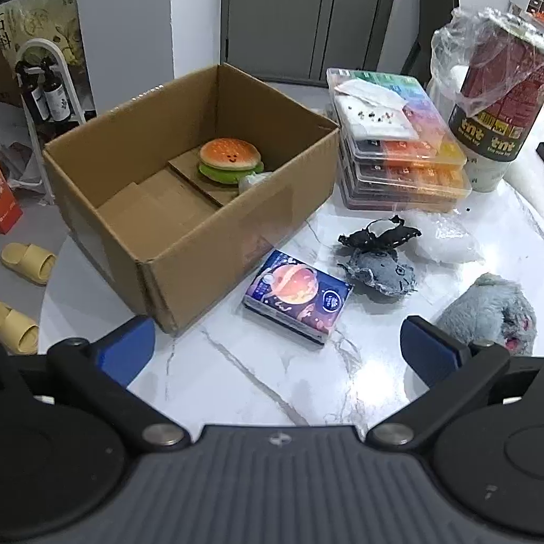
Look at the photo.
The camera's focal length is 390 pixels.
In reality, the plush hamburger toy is 0.059 meters wide.
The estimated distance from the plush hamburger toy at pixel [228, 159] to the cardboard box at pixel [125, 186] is 0.107 meters.
